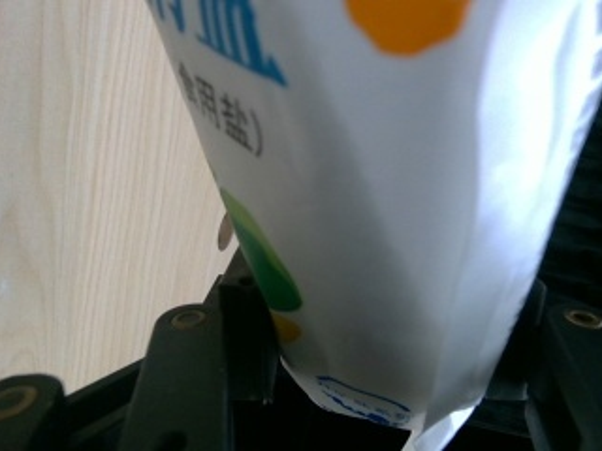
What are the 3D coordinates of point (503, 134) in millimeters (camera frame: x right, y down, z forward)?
(22, -10, 44)

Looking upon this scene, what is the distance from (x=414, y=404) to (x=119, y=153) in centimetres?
22.2

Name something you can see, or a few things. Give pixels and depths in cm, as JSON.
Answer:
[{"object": "bag", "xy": [380, 205], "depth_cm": 5.0}]

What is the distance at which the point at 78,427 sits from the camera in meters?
0.066

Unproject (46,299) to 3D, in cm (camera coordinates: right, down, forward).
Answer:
(-12.8, 3.8, 21.4)

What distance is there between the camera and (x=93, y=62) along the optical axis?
0.675 feet

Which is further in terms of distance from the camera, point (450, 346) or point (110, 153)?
point (110, 153)

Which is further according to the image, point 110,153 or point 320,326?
point 110,153

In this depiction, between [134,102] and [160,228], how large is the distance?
0.099 metres

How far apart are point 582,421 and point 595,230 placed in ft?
7.596

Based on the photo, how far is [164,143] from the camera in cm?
28.7

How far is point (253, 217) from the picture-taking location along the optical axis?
6.3 centimetres

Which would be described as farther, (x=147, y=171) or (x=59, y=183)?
(x=147, y=171)

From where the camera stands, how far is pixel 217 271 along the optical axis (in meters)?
0.451

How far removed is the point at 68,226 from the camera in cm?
21.7

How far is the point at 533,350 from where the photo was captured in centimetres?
7.2

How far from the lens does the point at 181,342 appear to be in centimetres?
6.8

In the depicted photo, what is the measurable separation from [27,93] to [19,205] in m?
0.048
